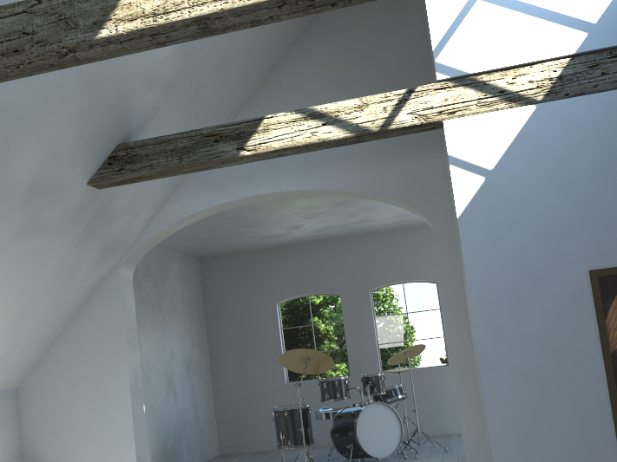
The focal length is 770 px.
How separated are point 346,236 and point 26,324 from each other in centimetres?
611

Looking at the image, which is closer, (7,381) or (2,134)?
(2,134)

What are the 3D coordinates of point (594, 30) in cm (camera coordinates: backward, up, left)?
(-458, 115, -164)

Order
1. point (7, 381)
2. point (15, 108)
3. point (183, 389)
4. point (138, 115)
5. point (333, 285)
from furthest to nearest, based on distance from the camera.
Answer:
point (333, 285) > point (183, 389) > point (7, 381) > point (138, 115) > point (15, 108)

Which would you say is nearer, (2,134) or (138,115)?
(2,134)

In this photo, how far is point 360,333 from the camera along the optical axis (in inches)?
434

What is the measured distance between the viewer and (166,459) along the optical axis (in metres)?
9.19

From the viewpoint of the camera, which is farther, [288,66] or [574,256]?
[288,66]

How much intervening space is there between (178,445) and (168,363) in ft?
3.43

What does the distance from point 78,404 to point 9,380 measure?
59 cm

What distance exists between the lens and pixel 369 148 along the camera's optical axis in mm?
6053

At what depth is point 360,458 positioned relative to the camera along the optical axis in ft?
28.6

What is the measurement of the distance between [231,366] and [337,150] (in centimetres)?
600

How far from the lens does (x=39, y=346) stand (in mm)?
6164

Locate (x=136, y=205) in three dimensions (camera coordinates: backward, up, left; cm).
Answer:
(-592, 19, 133)

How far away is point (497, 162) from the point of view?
459cm

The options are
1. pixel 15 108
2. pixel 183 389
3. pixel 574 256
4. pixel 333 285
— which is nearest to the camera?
pixel 15 108

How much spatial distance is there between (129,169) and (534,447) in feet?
9.94

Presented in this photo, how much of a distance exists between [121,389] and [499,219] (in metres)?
3.39

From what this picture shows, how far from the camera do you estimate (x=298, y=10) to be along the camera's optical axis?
2.99 metres

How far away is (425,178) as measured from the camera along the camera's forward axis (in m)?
5.94

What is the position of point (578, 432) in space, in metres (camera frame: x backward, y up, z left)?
(-4.29, -1.12, -1.50)

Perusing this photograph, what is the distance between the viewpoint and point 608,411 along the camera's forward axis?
428 centimetres
